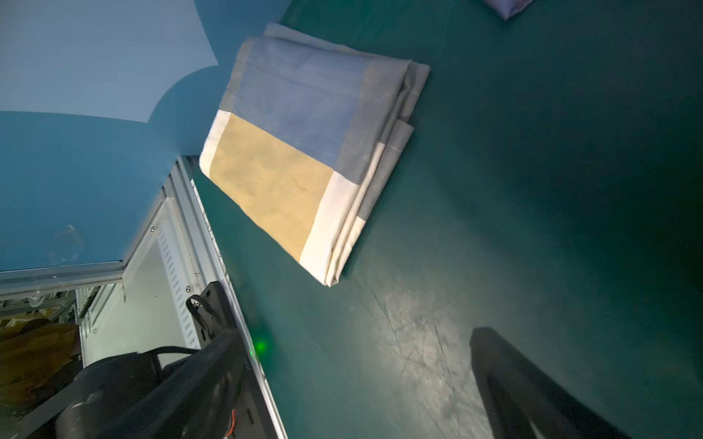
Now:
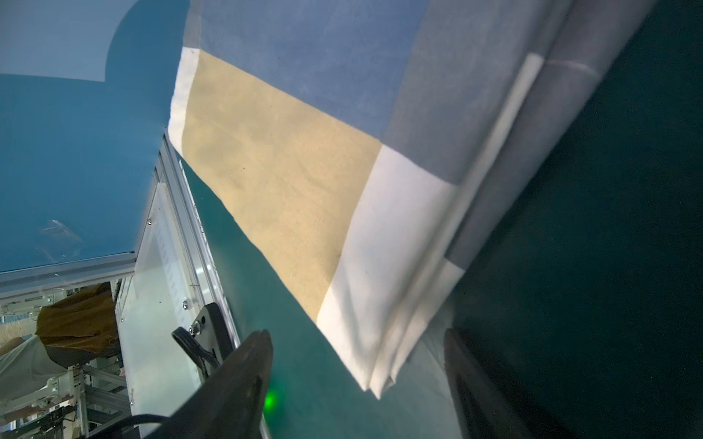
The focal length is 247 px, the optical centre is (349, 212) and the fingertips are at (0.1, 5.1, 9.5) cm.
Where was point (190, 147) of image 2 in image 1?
[217, 170]
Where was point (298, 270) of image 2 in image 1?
[290, 234]
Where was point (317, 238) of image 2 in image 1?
[301, 215]
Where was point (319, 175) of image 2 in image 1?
[304, 185]
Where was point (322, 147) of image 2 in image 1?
[306, 171]
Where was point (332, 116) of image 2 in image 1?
[312, 157]
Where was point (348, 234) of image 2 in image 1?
[317, 211]
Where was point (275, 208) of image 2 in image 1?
[277, 203]
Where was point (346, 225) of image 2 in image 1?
[316, 207]
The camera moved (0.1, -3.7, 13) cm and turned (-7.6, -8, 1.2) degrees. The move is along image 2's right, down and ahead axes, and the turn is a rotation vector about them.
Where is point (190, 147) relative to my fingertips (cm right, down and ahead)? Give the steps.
Same point in image 1: (217, 170)
Lens distortion: small
With the camera's turn undone = (217, 170) rotated by (7.6, 8, -1.2) degrees = (254, 141)
Parallax in x = 254 − 190 = 64 px
Pixels from centre = 254 − 349 = -95 px
Depth = (focal length × move right − pixels from centre × move ahead) / parallax = (247 × 0.1 − (-95) × 13) / 64 = (24.7 − (-1235)) / 64 = 1259.7 / 64 = 19.7 cm
Right of the camera ≈ -12.7 cm
Down from the camera ≈ -4.8 cm
Offset = (right, down, depth) − fingertips = (-12.7, -4.8, 19.7) − (0.1, 5.1, 9.5) = (-12.8, -9.9, 10.2) cm
If I closed now, would that point be between the fingertips? no
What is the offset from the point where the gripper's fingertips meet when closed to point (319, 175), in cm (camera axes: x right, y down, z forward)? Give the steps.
Same point in image 1: (304, 185)
Lens distortion: small, but non-square pixels can throw off triangulation
Depth ≈ 12.1 cm
Right of the camera = (x − centre x) × depth / focal length = (319 − 349) × 12.1 / 247 = -1.5 cm
Down from the camera = (y − centre y) × depth / focal length = (175 − 212) × 12.1 / 247 = -1.8 cm
Offset = (right, down, depth) − fingertips = (-1.5, -1.8, 12.1) − (0.1, 5.1, 9.5) = (-1.6, -6.9, 2.6) cm
If I closed now, would that point be between the fingertips? no
